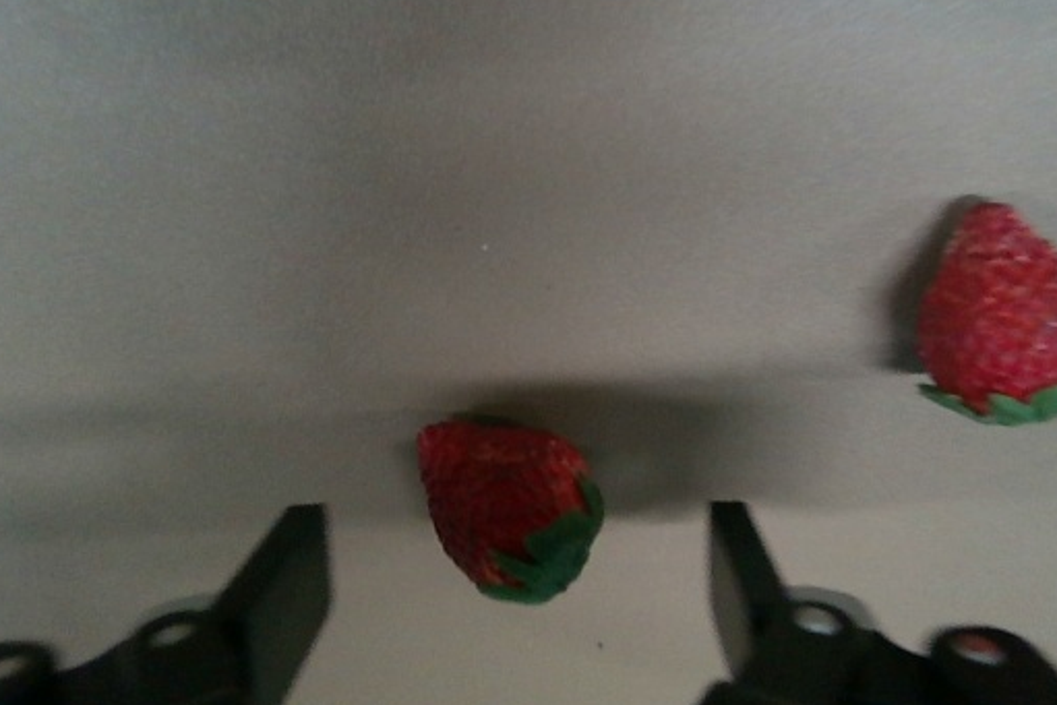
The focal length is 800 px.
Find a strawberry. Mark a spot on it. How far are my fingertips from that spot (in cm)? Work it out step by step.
Where the fingertips would meet: at (519, 532), depth ≈ 16.4 cm
Strawberry: at (514, 497), depth ≈ 14.8 cm
Forward = object depth - fingertip depth = 14.8 - 16.4 = -1.6 cm
Right of the fingertips ≈ 0.0 cm
Down from the fingertips ≈ -1.2 cm
Total distance = √(forward² + right² + down²) = √((-1.6)² + 0.0² + (-1.2)²) = 2.0 cm
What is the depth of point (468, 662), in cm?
19.2
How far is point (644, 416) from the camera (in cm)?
16.4
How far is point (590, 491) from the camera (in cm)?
15.5
